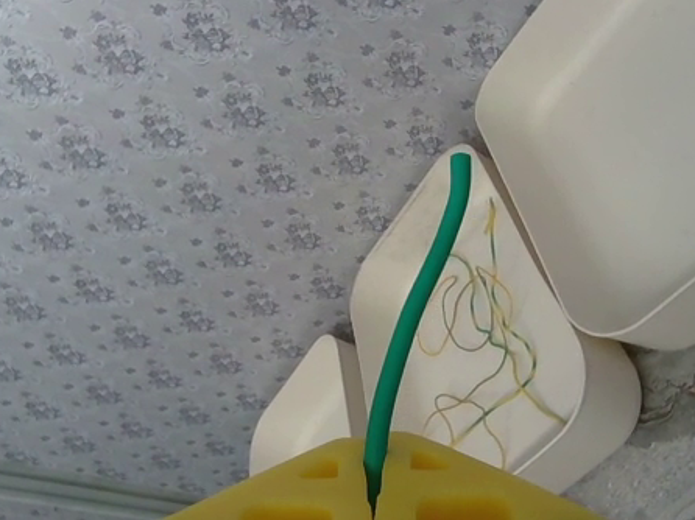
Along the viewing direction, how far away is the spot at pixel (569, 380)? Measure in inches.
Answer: 20.0
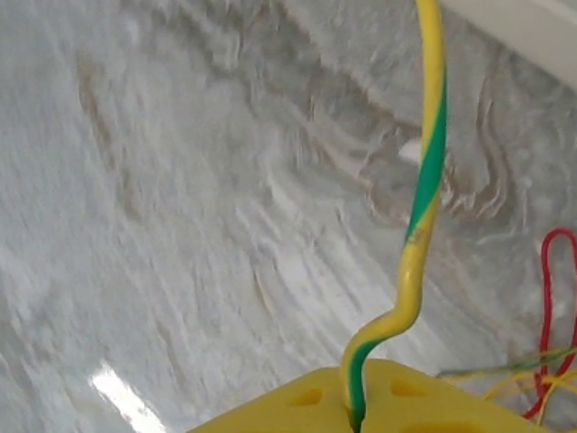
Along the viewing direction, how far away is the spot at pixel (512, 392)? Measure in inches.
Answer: 10.6
